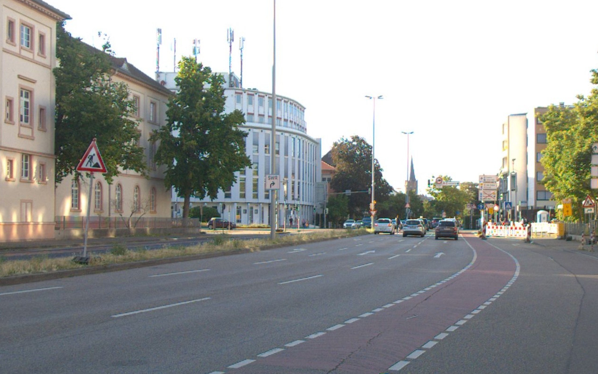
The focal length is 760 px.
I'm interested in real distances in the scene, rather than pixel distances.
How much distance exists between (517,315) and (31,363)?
7.47 m

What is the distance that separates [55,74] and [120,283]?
1286 inches

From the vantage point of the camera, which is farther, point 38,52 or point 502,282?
point 38,52

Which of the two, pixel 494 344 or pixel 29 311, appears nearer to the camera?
pixel 494 344

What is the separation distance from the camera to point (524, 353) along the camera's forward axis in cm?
861

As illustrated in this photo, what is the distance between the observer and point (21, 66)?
4280 centimetres

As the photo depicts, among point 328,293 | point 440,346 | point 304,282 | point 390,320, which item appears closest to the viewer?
point 440,346

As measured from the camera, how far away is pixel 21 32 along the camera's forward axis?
4275cm

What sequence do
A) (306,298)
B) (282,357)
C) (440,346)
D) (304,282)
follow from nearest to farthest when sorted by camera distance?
(282,357) → (440,346) → (306,298) → (304,282)

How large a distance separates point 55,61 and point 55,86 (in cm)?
141

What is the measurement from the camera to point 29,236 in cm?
4320

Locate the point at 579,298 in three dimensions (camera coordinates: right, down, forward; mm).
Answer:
(5648, 2130, 14932)

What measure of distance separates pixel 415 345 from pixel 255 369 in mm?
2383

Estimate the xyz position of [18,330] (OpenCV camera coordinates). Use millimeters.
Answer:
(-3507, 1717, 9668)

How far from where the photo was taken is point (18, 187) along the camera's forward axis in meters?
42.2

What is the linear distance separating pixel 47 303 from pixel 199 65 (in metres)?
61.4

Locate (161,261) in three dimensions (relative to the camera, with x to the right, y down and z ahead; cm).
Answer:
(-392, 202, 2183)

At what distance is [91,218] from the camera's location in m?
59.0

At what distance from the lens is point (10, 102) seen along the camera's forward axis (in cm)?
4168

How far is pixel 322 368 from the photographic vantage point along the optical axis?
7.59 m

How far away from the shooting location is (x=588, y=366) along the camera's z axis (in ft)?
25.7

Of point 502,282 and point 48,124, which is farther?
point 48,124

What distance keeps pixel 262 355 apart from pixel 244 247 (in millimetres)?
22788
